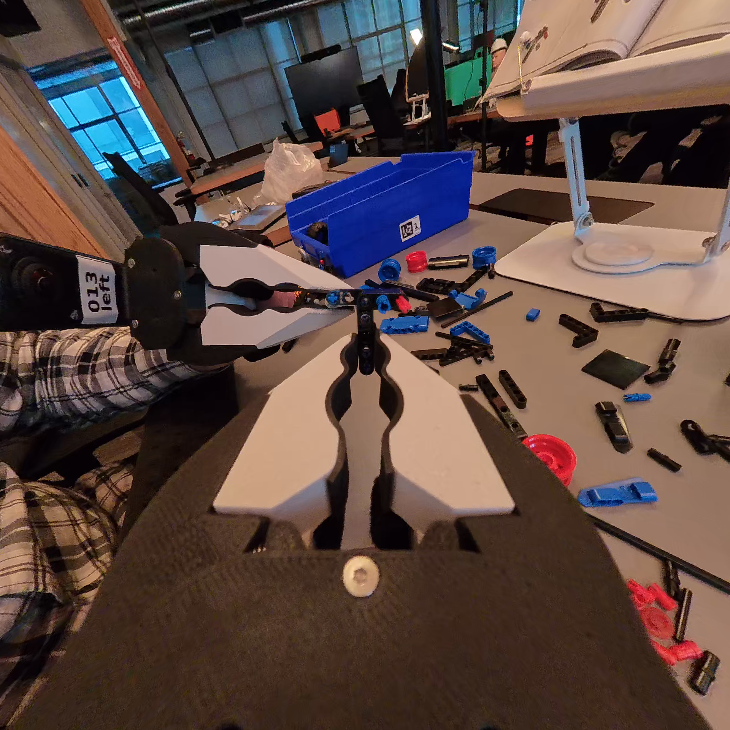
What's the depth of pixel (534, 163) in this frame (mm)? 2177 mm.
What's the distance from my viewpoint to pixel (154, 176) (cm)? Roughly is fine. 483 cm.
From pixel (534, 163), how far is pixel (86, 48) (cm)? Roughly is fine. 574 cm.
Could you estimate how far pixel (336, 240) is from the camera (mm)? 459 mm.
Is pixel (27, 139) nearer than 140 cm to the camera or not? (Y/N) N.
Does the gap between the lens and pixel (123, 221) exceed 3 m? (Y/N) Y.
